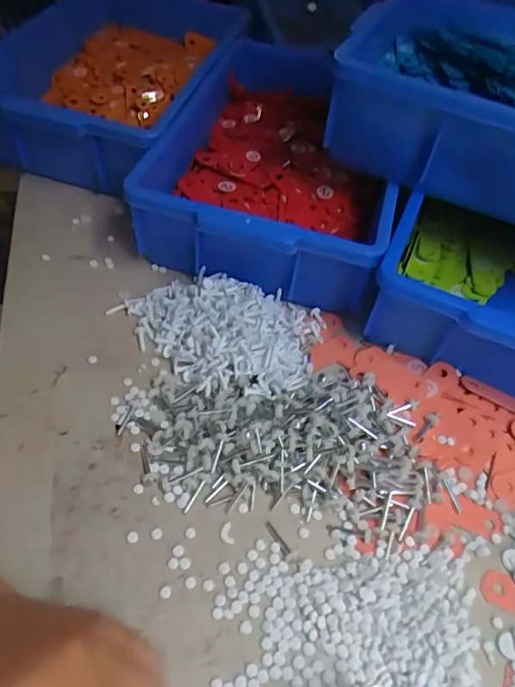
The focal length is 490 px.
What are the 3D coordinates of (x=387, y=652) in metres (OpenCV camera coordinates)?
(0.084, 0.201, 0.317)

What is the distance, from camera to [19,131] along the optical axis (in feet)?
1.540

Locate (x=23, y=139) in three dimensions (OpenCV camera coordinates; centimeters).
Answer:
(-22.9, -20.0, 47.7)

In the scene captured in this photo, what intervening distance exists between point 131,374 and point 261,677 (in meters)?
0.248

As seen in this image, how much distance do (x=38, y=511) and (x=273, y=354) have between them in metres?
0.219

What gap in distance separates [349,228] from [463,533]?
311 mm

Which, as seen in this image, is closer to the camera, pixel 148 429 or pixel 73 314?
pixel 148 429

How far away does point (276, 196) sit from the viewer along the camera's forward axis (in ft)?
1.720

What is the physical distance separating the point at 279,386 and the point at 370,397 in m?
0.078

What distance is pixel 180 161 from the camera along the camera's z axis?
520 millimetres

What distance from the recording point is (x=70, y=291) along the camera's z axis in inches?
18.77

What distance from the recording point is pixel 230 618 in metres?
0.323

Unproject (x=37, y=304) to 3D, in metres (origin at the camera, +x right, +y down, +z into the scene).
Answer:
(-0.209, -0.037, 0.463)

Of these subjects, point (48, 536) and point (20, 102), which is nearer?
point (48, 536)

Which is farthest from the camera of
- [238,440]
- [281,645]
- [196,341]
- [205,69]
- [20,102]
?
[205,69]

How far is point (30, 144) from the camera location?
1.595 ft

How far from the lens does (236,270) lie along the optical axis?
481mm

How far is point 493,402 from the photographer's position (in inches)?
16.99

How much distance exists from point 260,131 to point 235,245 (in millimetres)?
240

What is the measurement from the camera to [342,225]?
1.688 ft

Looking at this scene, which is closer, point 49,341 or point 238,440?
point 238,440

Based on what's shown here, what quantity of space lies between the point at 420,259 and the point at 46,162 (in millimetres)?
407

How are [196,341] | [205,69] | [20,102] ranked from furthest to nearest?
[205,69] → [20,102] → [196,341]
